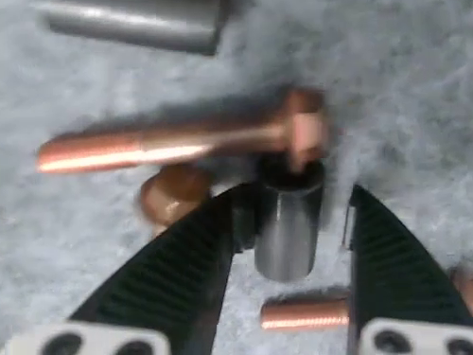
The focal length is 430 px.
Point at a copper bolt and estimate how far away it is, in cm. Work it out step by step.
Location: (173, 193)
Edges: (143, 213), (203, 170)
Apparent span = sqrt((203 - 143)**2 + (213 - 170)**2) = 74 px
Physical span ~ 1.8 cm
Distance = focal length * physical span / apparent span = 430 * 1.8 / 74 = 10.5 cm
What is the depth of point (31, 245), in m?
0.137
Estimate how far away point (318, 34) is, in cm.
9.9
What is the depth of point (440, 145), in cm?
11.5
